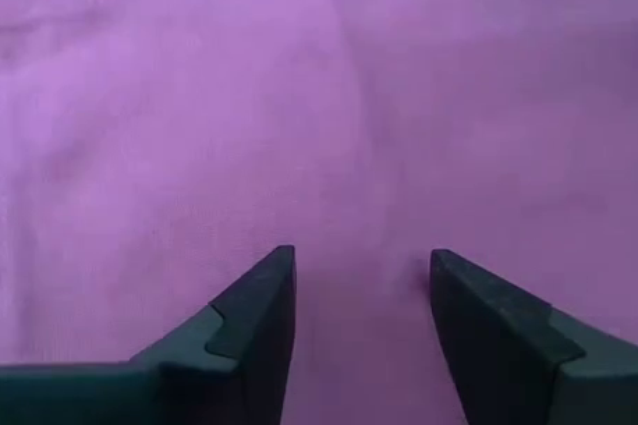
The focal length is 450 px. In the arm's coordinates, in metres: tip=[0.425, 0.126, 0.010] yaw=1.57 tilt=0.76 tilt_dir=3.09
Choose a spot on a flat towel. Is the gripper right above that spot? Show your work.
Flat towel: pixel (360, 238)
Spot straight below the gripper: (359, 274)
Error right in the image ≈ 0.000 m
Error up in the image ≈ 0.010 m
Image right, in the arm's axes = (cos(yaw), sin(yaw)) = (cos(1.57), sin(1.57)) = (0.001, 1.000)
Image up, in the arm's axes = (-sin(yaw), cos(yaw)) = (-1.000, 0.001)
Move = error right * image right + error up * image up = 0.000 * (0.001, 1.000) + 0.010 * (-1.000, 0.001) = (-0.010, 0.000) m
Target = tip + move = (0.425, 0.126) + (-0.010, 0.000) = (0.415, 0.126) m
Length of the move = sqrt((-0.010)^2 + 0.000^2) = 0.010 m
Lined up (within 0.02 m)? 0.010 < 0.02, so yes
